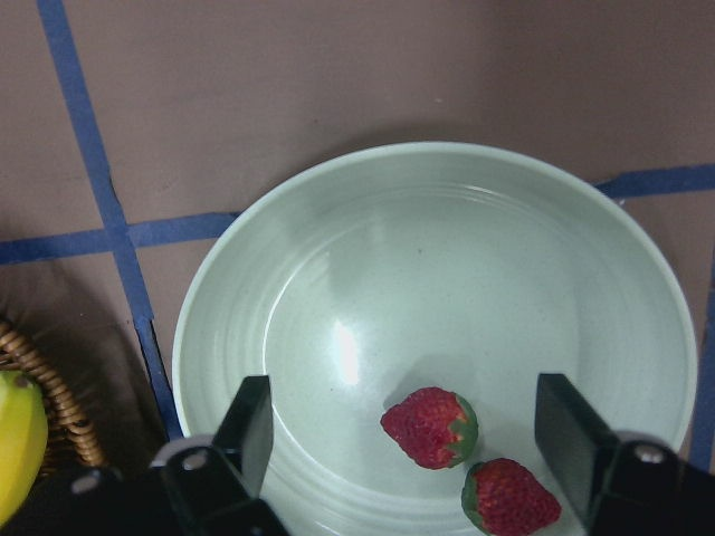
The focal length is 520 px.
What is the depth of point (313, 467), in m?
0.236
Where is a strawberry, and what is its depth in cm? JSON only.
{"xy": [432, 424], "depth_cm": 20.1}
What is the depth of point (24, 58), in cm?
19.0
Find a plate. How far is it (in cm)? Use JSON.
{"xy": [465, 268], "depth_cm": 20.3}
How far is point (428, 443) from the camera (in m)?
0.201
